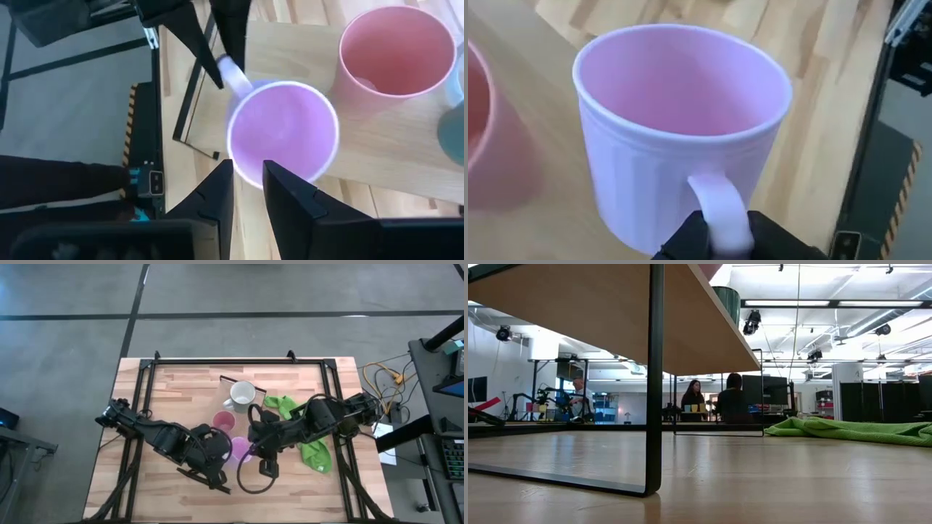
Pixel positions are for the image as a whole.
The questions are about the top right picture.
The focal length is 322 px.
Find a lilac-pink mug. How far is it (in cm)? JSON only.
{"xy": [673, 97], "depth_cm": 17.0}
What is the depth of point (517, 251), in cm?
20.8
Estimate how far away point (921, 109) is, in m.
1.492
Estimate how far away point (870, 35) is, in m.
0.468
